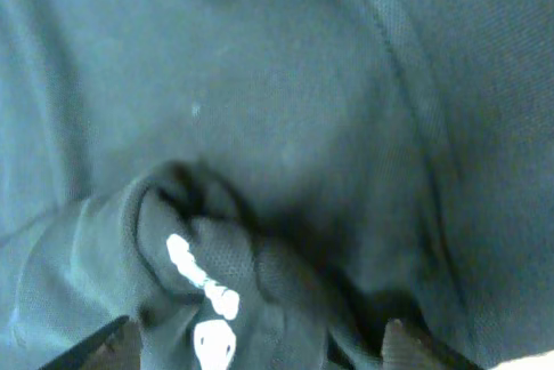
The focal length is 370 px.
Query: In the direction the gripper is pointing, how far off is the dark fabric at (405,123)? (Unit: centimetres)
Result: 5.1 centimetres
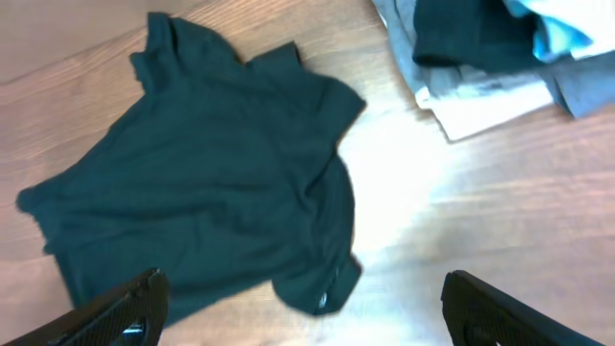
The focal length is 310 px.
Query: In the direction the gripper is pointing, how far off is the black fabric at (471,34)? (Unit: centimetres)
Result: 21.3 centimetres
